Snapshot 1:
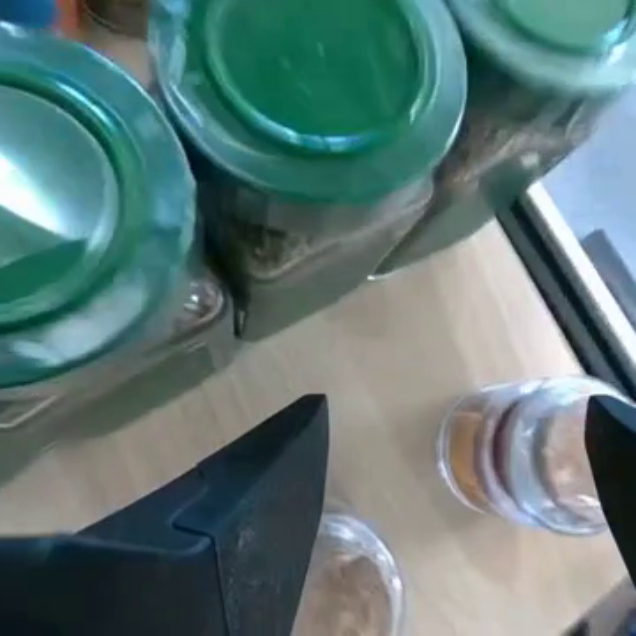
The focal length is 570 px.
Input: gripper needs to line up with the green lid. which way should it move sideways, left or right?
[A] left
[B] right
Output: [A]
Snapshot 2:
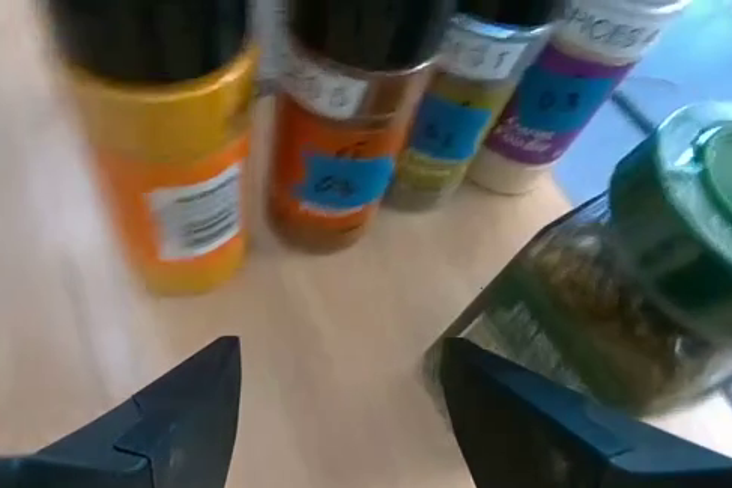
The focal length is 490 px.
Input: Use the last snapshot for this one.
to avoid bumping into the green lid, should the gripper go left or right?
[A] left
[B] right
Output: [A]
